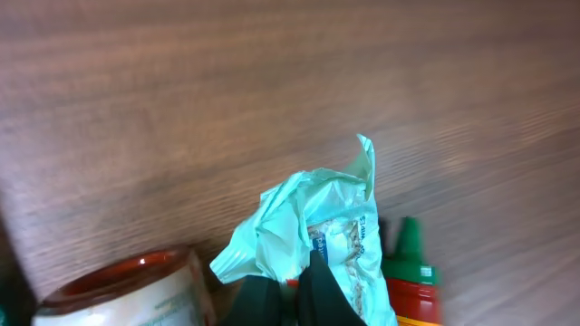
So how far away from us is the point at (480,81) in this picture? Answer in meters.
0.276 meters
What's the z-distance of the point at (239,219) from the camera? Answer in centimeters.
19.0 centimeters
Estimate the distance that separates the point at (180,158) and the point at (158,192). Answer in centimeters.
2.5 centimeters
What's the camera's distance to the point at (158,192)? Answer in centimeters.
17.6 centimeters
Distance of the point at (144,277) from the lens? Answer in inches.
4.7 inches
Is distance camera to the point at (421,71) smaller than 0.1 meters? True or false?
false
